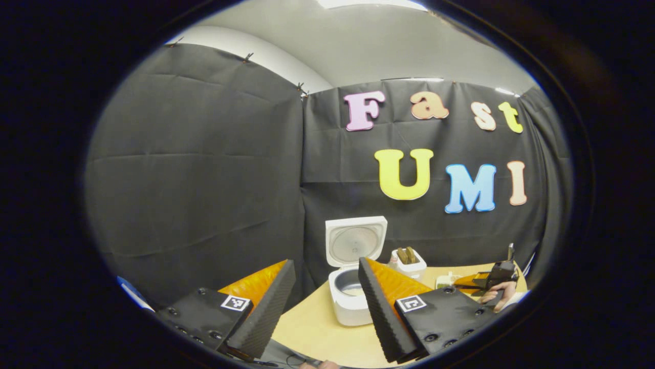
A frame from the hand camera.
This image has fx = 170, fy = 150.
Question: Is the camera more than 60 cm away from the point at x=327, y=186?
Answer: Yes.

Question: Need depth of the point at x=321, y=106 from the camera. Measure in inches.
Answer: Roughly 48.2 in.

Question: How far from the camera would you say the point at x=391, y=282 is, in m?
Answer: Roughly 0.095 m.

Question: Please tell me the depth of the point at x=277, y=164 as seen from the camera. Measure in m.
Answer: Roughly 1.016 m.

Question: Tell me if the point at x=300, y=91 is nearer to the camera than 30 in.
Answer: No.

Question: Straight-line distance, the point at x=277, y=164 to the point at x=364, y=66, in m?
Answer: Roughly 2.593 m.

